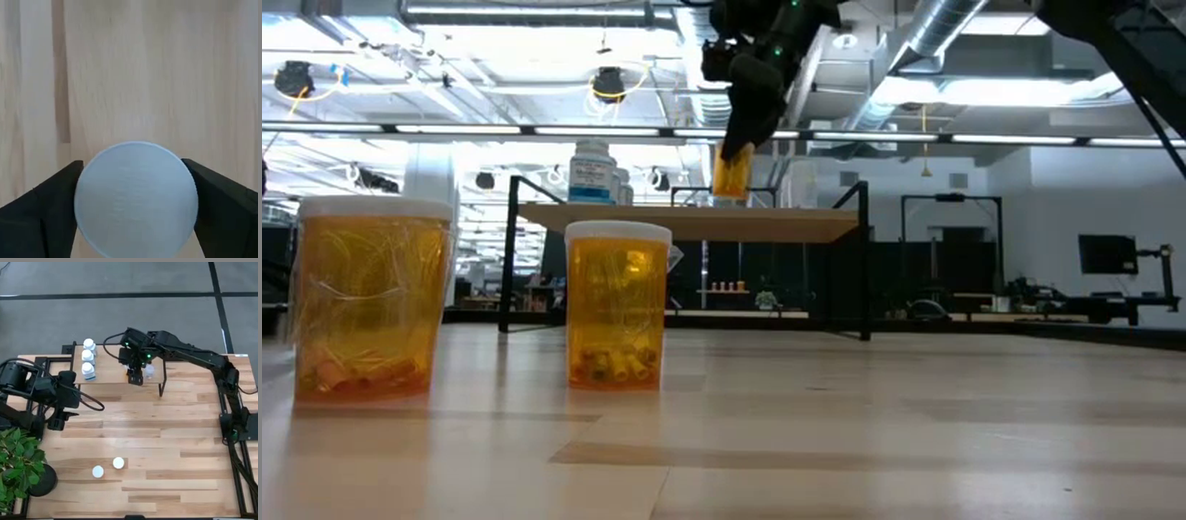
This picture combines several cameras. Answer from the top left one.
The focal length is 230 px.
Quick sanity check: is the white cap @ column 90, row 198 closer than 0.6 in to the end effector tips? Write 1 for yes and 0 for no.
0
